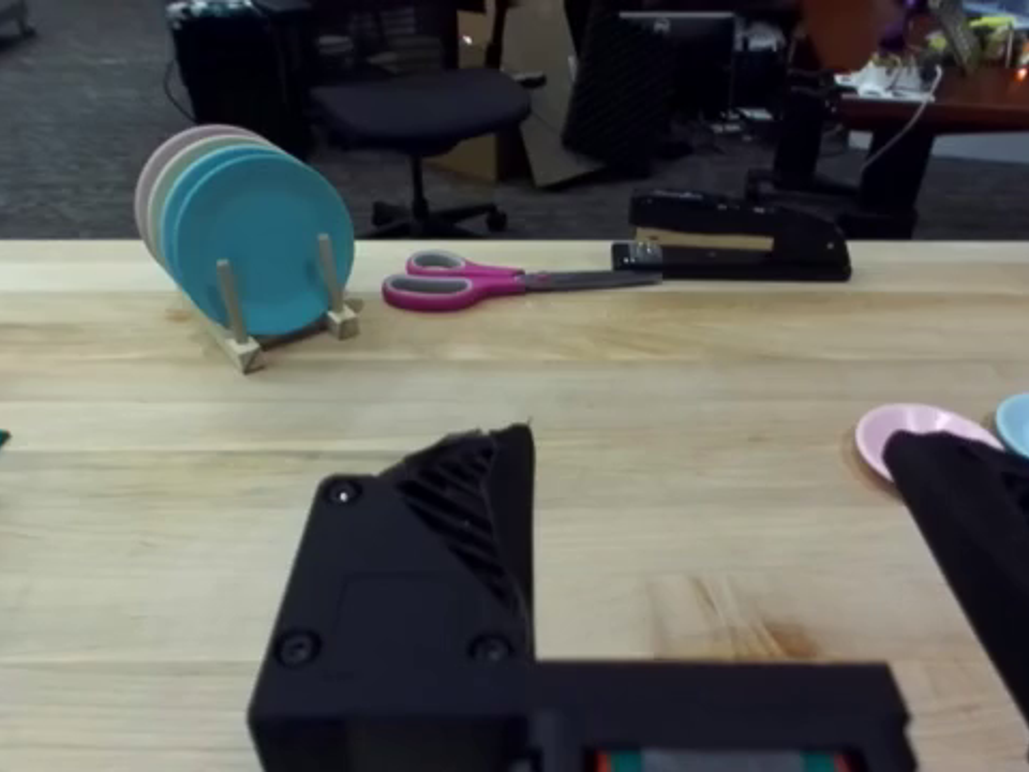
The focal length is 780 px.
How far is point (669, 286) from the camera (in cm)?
59.7
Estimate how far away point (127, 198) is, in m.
2.86
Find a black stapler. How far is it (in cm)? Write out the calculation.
Pixel: (706, 236)
Opposite edges: (636, 232), (844, 239)
Apparent size = sqrt((844 - 636)**2 + (239 - 232)**2) = 208 px
Physical size ~ 16.2 cm
Depth = focal length * physical size / apparent size = 780 * 16.2 / 208 = 60.8 cm
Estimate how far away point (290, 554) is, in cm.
38.3
